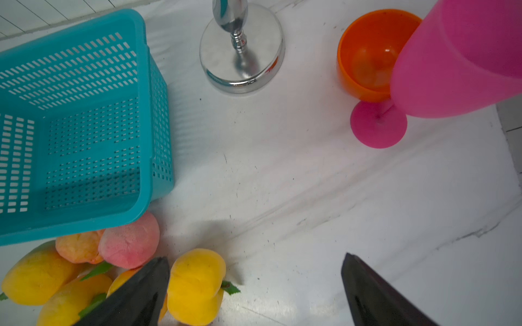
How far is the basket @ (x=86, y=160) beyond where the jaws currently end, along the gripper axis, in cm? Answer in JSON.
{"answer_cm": 24.1}

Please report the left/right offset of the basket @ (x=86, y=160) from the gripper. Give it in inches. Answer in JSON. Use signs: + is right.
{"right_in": -12.4}

